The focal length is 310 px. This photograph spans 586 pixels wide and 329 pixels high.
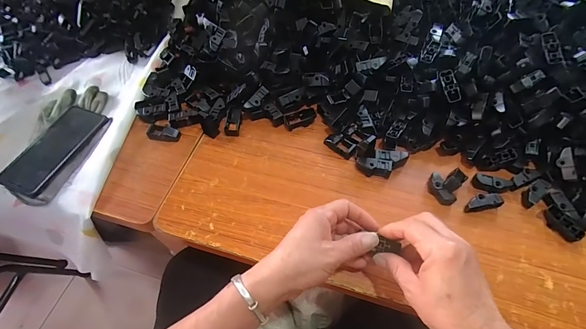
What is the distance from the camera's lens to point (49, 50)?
2.023 ft

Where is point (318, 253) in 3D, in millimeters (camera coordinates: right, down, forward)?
(25, 88, 306)

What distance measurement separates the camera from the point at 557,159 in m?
0.418

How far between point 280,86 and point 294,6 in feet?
0.445

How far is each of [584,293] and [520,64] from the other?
0.291 m

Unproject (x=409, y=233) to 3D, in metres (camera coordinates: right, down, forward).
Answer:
(0.114, 0.068, 0.306)

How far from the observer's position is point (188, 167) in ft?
1.560

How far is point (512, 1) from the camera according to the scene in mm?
462

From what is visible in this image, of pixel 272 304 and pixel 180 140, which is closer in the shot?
pixel 272 304

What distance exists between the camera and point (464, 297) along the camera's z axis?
0.259 m

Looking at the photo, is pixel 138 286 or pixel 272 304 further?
pixel 138 286

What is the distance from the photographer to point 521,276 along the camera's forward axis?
0.370 m

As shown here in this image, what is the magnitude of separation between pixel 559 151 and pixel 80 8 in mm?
842

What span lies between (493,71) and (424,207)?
21.7 centimetres

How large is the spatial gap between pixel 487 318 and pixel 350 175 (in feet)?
0.795

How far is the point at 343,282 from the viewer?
0.374 m

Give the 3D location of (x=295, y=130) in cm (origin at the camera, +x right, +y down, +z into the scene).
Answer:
(0.4, -5.6, 50.8)

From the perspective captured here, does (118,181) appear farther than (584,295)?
Yes

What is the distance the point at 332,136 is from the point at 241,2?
0.288m

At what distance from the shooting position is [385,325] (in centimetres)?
74.7

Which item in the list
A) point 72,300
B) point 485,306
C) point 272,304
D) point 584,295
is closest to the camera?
point 485,306

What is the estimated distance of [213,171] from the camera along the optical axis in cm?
46.7

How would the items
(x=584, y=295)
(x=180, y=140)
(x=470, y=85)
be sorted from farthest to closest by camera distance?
(x=180, y=140), (x=470, y=85), (x=584, y=295)
